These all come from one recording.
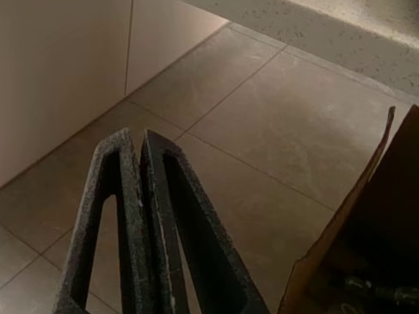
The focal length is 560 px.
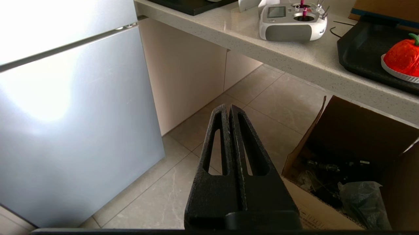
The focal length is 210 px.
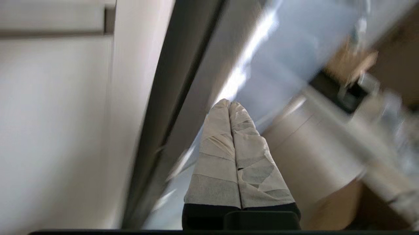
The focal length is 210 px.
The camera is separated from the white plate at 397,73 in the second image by 0.406 m.
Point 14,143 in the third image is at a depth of 0.198 m.
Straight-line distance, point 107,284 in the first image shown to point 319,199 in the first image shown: 0.600 m.
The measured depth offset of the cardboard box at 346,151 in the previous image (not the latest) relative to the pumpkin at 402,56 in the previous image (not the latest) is 0.720 m.
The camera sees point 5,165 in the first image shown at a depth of 1.192 m.
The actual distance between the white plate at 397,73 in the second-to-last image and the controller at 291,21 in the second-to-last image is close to 0.238 m.
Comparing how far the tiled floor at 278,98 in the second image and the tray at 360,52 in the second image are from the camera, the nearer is the tray.
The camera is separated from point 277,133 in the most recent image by 1.844 m.
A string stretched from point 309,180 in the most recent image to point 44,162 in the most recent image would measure 1.731 m.
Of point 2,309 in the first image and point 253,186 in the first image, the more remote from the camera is point 253,186 in the first image.
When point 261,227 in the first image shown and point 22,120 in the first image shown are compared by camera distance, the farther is point 261,227 in the first image shown.
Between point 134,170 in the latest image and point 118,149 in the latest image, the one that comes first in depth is point 118,149 in the latest image.
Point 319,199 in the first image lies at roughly 1.485 m from the camera.
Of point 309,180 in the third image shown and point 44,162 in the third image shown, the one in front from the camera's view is point 44,162 in the third image shown.
